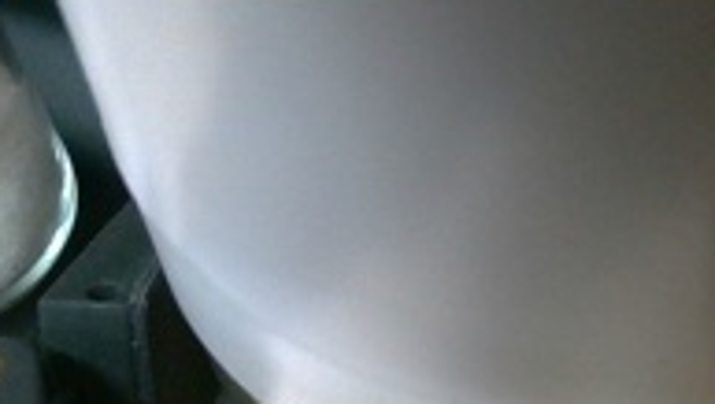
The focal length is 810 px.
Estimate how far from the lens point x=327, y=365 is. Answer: Depth: 6 centimeters.
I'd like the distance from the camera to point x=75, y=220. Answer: I'd estimate 19 centimeters.
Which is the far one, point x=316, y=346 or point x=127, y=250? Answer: Farther: point x=127, y=250
